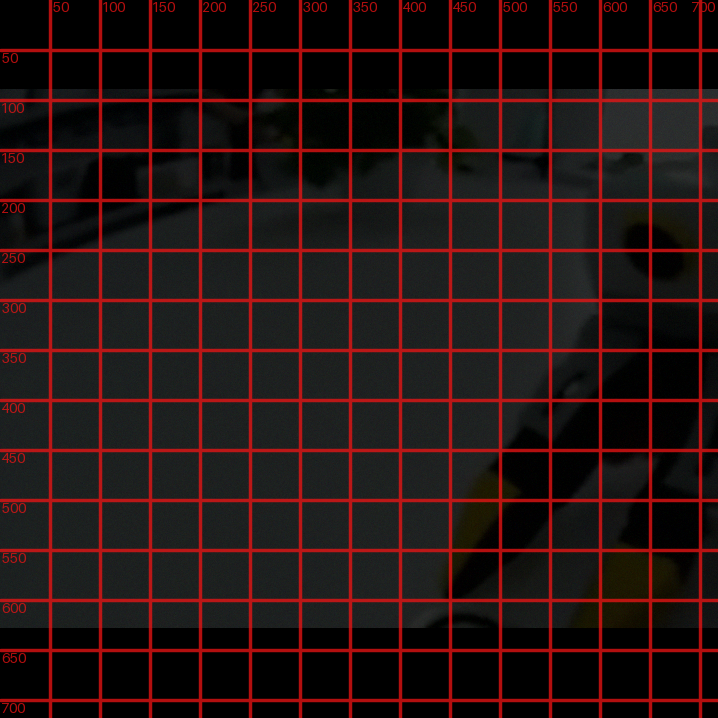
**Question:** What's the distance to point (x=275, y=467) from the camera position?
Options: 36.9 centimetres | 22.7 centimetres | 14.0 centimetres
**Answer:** 22.7 centimetres

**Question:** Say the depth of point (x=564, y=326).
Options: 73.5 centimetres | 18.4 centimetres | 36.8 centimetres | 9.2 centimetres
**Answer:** 36.8 centimetres

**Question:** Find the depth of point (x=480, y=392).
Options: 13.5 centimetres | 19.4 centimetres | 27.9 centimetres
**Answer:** 27.9 centimetres

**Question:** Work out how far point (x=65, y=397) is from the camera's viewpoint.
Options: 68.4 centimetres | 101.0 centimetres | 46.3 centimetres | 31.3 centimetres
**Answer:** 31.3 centimetres

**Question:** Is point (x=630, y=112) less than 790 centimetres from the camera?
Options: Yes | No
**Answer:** Yes

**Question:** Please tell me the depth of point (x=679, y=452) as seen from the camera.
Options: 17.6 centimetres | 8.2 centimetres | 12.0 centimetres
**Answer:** 12.0 centimetres

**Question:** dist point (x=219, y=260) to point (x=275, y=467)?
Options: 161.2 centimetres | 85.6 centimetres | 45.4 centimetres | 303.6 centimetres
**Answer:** 45.4 centimetres

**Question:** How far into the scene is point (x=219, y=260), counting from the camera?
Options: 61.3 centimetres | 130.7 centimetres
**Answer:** 61.3 centimetres

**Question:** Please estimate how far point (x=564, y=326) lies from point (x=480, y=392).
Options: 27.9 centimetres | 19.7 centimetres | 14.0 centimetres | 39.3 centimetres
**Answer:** 14.0 centimetres

